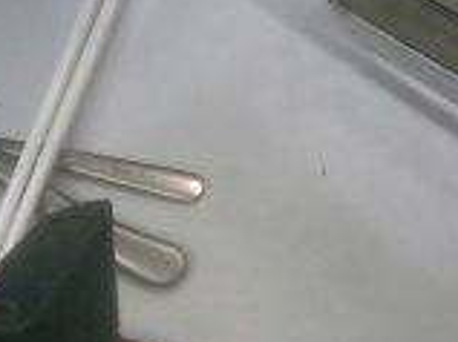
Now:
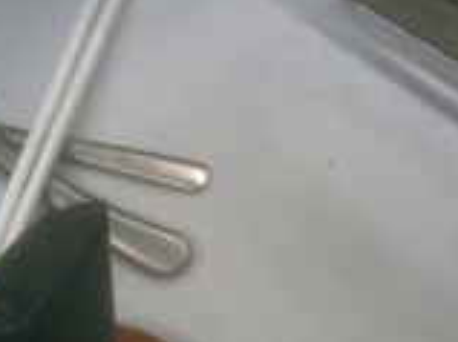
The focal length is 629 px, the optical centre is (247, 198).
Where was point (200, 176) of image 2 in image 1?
[195, 187]
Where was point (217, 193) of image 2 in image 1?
[213, 204]
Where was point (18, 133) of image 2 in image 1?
[13, 145]
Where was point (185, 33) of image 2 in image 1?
[179, 43]
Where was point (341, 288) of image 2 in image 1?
[336, 298]
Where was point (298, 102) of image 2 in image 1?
[292, 111]
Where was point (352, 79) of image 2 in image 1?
[346, 88]
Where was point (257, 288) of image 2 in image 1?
[253, 298]
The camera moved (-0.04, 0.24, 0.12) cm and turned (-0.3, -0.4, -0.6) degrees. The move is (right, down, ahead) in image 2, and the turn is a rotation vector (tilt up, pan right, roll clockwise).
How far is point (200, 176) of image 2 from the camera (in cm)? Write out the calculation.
Match in image 1: (195, 187)
Lens distortion: small
Corrected for the turn = (195, 187) rotated by (0.3, 0.4, 0.6) degrees = (200, 183)
Disparity in y = 183 - 176 = 7 px, too small to triangulate
Depth ≈ 24.7 cm
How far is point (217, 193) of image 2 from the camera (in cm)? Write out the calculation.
Match in image 1: (213, 204)
Lens distortion: small
Corrected for the turn = (213, 204) rotated by (0.3, 0.4, 0.6) degrees = (217, 200)
Disparity in y = 200 - 193 = 7 px, too small to triangulate
Depth ≈ 24.4 cm
